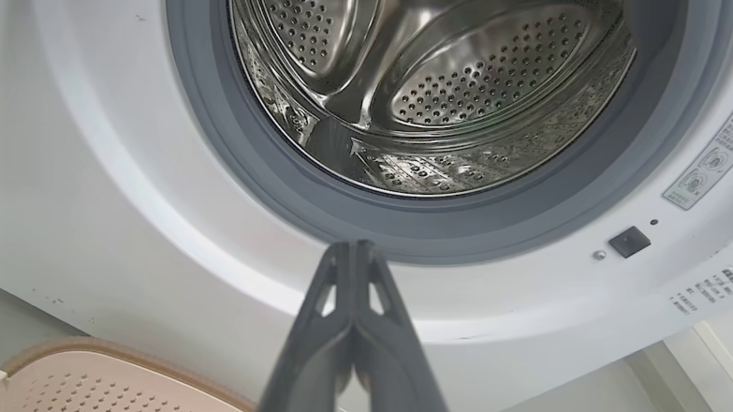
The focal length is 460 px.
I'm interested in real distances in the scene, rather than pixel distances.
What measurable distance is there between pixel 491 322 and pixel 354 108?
43.8cm

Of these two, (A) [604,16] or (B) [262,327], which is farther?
(A) [604,16]

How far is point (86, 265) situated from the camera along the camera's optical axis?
0.42 metres

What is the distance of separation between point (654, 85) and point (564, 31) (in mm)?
396

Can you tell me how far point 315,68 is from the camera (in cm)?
71.3

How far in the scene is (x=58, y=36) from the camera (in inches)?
12.11

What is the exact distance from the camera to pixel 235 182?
36.9cm

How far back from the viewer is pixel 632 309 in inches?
14.36

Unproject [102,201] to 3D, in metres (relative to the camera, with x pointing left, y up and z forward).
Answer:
(0.216, 0.003, 0.372)

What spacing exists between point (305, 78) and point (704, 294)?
58.0 centimetres

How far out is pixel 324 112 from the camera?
73.4 cm

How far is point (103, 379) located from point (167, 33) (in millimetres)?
309

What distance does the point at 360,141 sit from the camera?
2.416 ft

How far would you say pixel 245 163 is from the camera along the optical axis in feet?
1.17

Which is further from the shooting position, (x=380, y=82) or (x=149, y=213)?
(x=380, y=82)

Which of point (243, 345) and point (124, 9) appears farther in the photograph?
point (243, 345)

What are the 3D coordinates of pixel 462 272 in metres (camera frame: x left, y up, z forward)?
(-0.082, -0.057, 0.394)

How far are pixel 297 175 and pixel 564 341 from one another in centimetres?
27.1

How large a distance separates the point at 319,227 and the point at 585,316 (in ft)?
0.76

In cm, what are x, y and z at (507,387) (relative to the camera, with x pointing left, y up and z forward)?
(-13.8, -17.8, 44.4)

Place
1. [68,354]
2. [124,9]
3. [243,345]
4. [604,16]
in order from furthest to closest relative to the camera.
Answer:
[604,16] > [243,345] > [68,354] > [124,9]

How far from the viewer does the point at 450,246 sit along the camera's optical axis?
376 millimetres

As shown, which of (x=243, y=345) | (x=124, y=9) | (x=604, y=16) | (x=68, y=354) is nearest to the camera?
(x=124, y=9)
